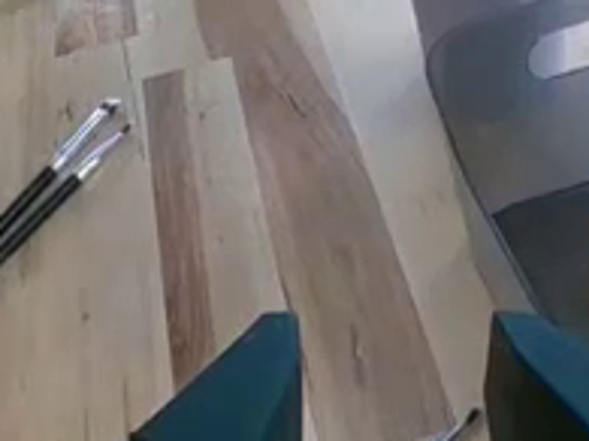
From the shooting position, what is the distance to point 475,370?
1.052ft

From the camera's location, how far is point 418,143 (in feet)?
1.318

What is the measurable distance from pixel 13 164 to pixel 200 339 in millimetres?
147

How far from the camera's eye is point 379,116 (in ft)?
1.374

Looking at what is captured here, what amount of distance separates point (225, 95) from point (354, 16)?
0.254 ft

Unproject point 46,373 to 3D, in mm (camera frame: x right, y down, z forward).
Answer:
(-89, 54, 356)

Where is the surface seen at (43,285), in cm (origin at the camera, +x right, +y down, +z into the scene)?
(-9.8, 2.5, 38.6)

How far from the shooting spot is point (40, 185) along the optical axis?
1.388 feet

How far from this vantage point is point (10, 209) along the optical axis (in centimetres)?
41.5

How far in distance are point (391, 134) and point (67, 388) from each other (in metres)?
0.165

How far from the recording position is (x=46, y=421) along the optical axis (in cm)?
34.1

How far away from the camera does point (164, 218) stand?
1.316 feet

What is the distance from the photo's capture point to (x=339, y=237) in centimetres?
37.4

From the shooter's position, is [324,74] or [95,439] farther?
[324,74]

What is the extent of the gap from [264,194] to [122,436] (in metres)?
0.116
